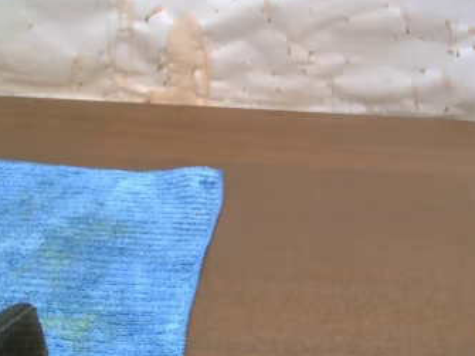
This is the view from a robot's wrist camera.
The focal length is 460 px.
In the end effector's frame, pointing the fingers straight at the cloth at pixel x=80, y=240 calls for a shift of 156 mm left and 148 mm down.
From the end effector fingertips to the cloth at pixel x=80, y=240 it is 309 mm.
